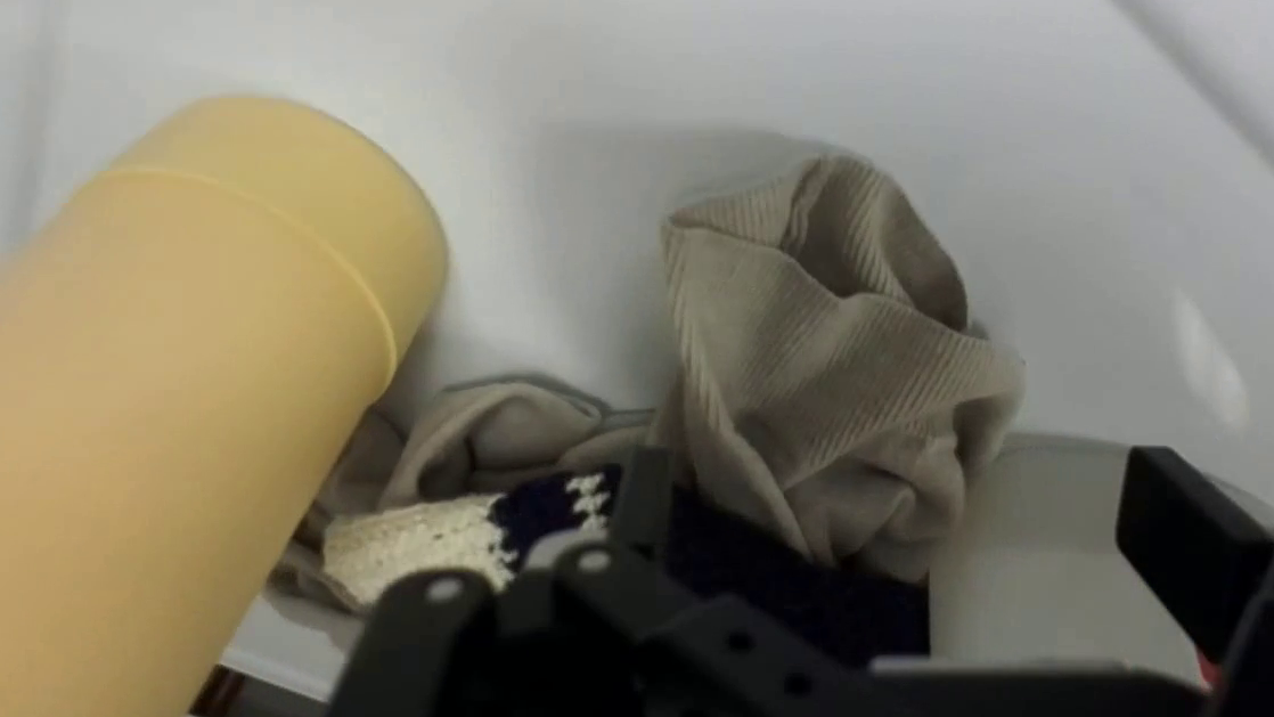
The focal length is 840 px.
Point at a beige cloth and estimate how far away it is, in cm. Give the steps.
Pixel: (821, 347)
Edges: (690, 475), (961, 279)
Size in pixels = √((961 - 690)² + (475 - 279)²) = 334 px
Real size ≈ 10.7 cm
Depth = focal length × real size / size in pixels = 840 × 10.7 / 334 = 26.9 cm
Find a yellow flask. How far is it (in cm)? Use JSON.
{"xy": [205, 392], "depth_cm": 19.7}
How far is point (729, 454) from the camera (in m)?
0.269
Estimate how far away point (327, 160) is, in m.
0.246
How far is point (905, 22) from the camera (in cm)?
20.8
